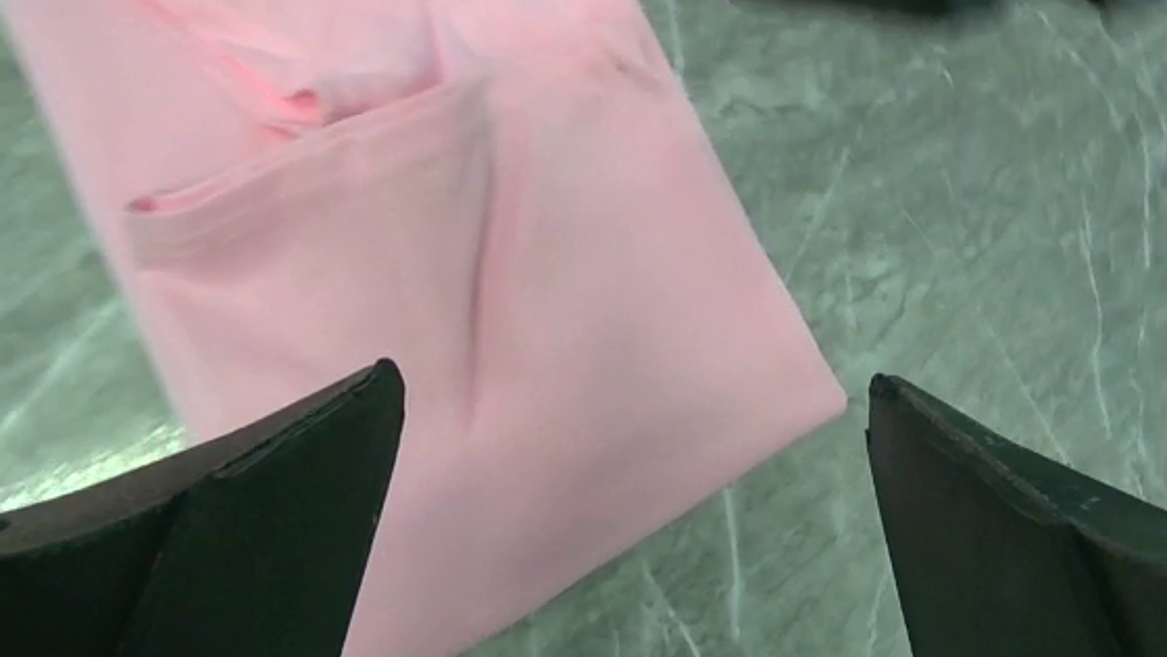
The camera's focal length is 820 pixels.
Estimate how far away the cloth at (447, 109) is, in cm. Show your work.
Physical size ≈ 23.1 cm
Opposite edges: (118, 279), (639, 11)
Size in the image = √((639 - 118)² + (279 - 11)²) = 586 px
Depth = focal length × physical size / size in the image = 820 × 23.1 / 586 = 32.3 cm
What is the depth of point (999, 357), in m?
0.396
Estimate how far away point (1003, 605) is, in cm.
8.9
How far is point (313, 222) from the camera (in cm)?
28.4
